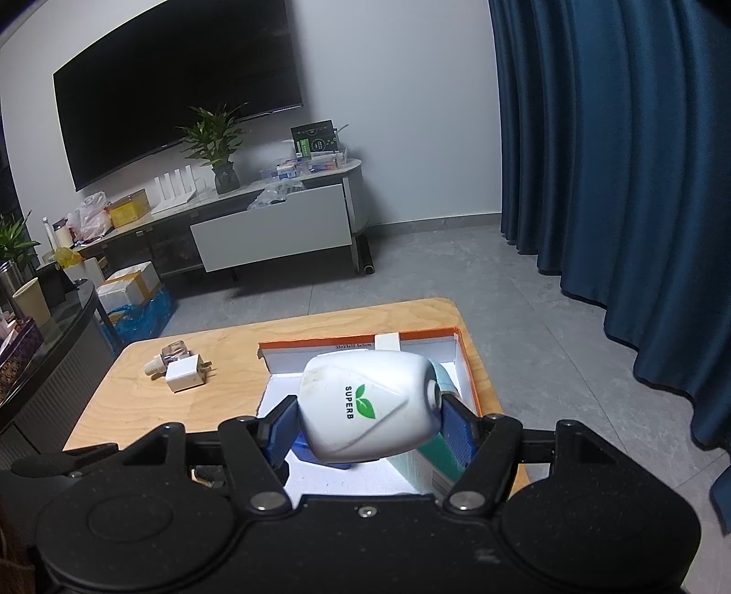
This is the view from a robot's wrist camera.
Question: Planning a pinch grasp: is the small bottle @ column 366, row 405 narrower than the 4 inches finger gap?
Answer: Yes.

Question: What's the range from the camera to the small bottle @ column 366, row 405? No need to be exact.
Answer: 5 inches.

